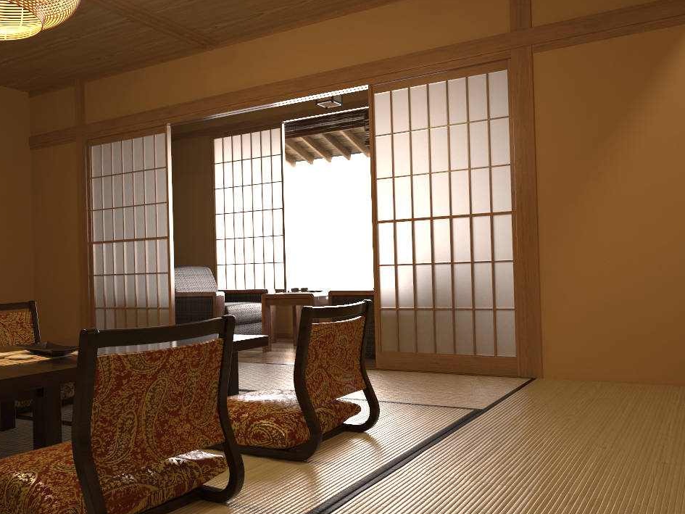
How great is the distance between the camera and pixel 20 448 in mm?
2536

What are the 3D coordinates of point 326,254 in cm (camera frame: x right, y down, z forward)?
(-34, -6, 1368)

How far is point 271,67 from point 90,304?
9.00ft

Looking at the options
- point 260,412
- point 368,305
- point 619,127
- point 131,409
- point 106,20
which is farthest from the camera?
point 106,20

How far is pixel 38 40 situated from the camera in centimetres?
493

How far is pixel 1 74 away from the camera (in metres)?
5.70

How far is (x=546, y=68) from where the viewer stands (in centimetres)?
381

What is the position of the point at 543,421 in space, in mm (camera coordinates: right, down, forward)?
(860, 705, 2744)

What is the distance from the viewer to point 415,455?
2.28m

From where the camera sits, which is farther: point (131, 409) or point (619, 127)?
point (619, 127)

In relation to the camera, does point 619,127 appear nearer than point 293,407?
No

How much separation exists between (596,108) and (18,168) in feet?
17.0

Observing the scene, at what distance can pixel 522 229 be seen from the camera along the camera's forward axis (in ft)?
12.7

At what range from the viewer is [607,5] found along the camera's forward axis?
12.0 ft

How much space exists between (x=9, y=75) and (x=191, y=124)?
83.0 inches

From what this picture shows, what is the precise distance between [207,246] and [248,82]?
111 inches

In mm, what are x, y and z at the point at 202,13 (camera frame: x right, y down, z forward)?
(-977, -1701, 4514)

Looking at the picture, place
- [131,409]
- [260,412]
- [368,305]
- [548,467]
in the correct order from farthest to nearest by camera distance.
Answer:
[368,305] → [260,412] → [548,467] → [131,409]

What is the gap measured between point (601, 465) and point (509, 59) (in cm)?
264

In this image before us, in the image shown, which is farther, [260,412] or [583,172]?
[583,172]

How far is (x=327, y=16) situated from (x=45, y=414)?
3.37m

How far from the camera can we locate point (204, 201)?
737 centimetres

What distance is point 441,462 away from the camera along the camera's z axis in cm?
219
